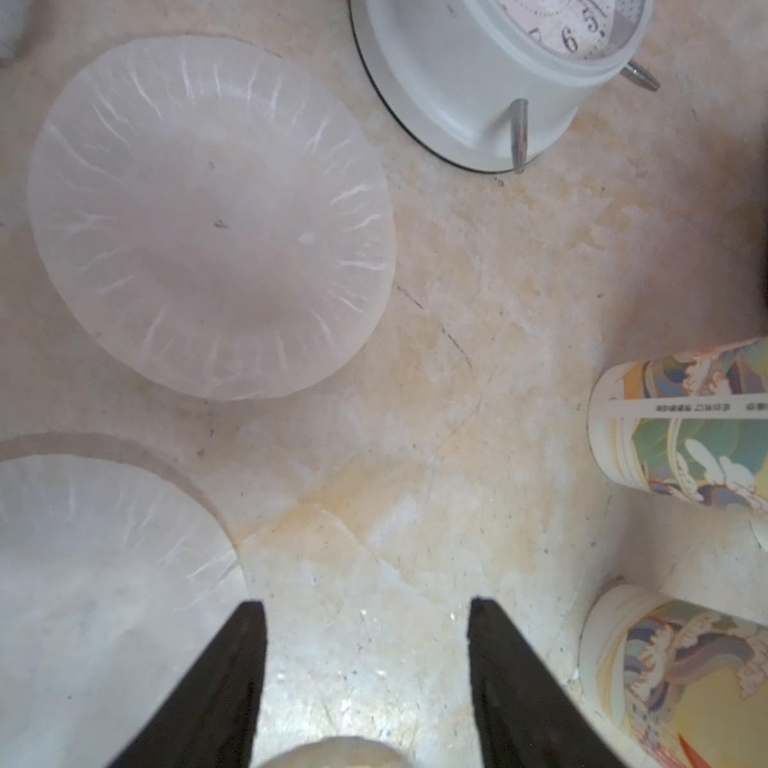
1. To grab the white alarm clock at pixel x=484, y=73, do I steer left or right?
right
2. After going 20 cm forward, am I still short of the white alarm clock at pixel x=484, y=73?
no
